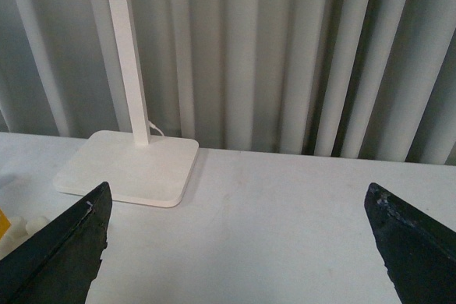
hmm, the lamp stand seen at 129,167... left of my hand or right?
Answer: left
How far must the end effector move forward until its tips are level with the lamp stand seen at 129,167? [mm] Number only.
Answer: 336
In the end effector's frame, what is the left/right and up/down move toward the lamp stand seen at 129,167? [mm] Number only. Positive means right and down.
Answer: -139, 259
